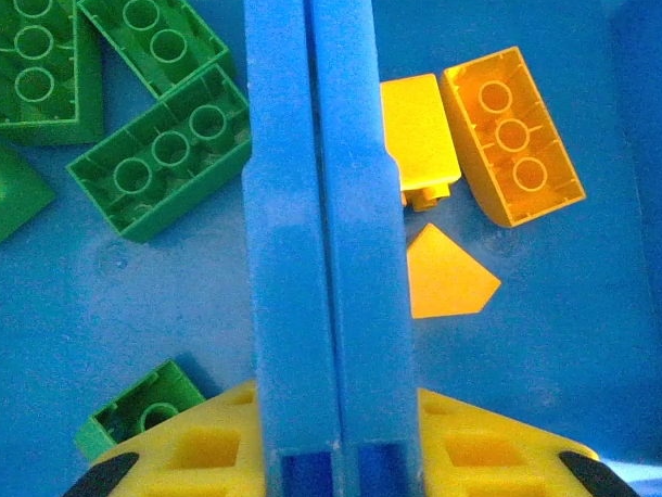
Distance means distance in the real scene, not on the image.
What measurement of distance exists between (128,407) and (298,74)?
0.428 ft

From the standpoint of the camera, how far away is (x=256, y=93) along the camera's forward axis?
62 millimetres

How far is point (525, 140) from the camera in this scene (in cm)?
15.3

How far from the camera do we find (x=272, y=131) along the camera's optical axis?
6.2 cm

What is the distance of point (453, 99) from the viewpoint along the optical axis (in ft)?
0.516

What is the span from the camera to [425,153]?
0.144 m

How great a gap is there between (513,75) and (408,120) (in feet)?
0.169

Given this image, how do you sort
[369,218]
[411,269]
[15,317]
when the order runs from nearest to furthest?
[369,218] < [411,269] < [15,317]

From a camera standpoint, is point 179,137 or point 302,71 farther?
point 179,137

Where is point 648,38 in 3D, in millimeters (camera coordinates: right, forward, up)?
(132, 173, 88)

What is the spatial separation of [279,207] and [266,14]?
0.098 feet

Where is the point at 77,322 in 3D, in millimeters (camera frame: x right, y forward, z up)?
(-97, 164, -29)

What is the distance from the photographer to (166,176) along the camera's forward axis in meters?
0.158

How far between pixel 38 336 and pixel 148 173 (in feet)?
0.248

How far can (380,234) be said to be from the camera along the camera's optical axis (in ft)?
0.198

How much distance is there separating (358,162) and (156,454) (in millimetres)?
53

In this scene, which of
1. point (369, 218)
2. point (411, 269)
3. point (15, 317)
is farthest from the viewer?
point (15, 317)

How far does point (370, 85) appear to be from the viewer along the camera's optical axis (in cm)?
6.3

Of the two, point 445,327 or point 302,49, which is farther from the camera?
point 445,327

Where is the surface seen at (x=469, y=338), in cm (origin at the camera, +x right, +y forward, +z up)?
(5.5, 16.9, -3.6)

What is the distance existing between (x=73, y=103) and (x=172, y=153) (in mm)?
36

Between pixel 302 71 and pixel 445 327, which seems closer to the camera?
pixel 302 71

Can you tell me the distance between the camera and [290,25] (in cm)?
6.4
